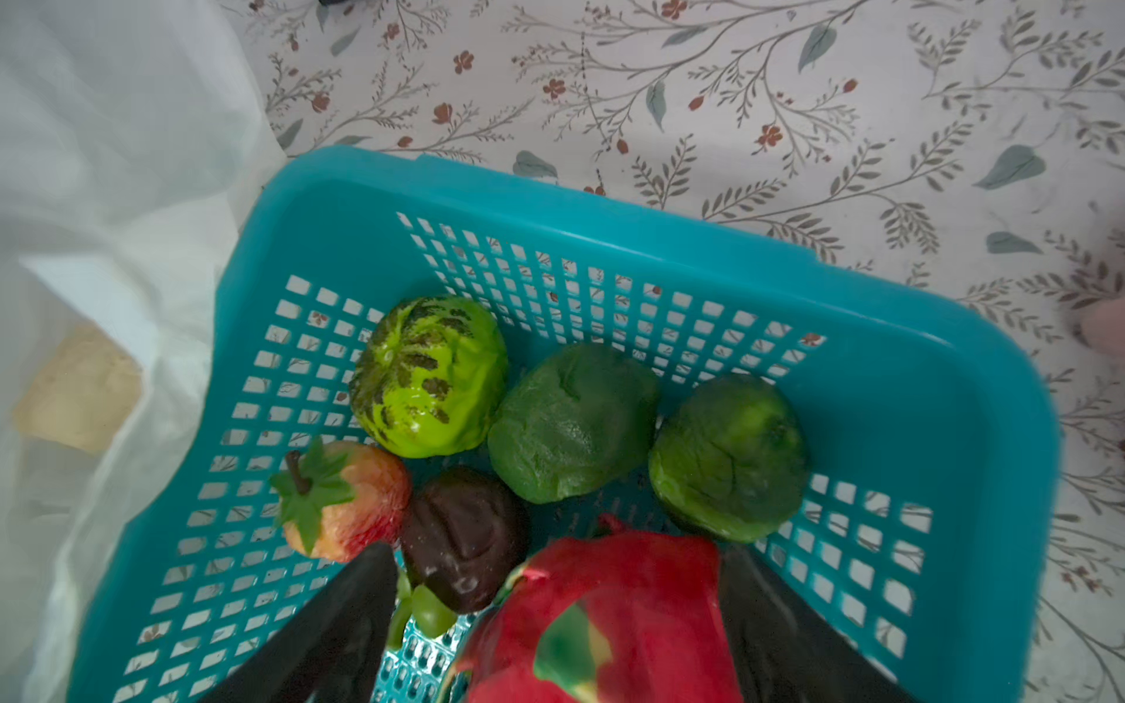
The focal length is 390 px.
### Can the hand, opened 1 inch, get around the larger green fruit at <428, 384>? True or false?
false

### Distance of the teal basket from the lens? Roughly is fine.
about 5 inches

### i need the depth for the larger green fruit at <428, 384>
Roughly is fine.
about 7 inches

